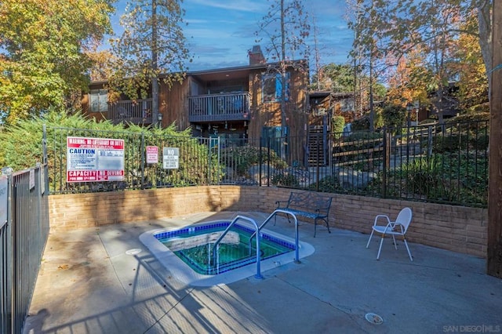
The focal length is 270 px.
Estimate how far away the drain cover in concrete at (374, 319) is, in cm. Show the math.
Edge pixels: (364, 316), (383, 321)
Physical size ~ 21.7 cm
Apparent size = sqrt((383 - 364)**2 + (321 - 316)**2) = 20 px
Distance = focal length * physical size / apparent size = 270 * 21.7 / 20 = 292.9 cm
